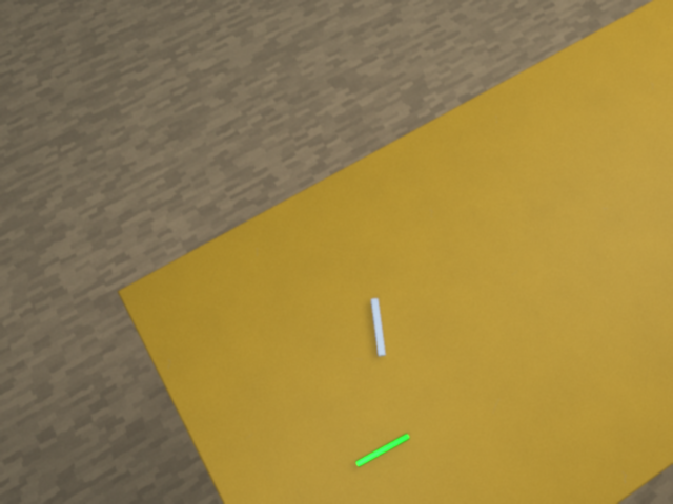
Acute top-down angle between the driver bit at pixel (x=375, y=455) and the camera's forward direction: 64 deg
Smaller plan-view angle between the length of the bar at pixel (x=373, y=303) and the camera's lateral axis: 84 deg
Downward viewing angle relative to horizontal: 69 deg
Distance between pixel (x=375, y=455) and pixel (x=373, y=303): 18.3 centimetres
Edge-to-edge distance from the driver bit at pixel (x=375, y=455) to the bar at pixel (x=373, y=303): 9.6 centimetres
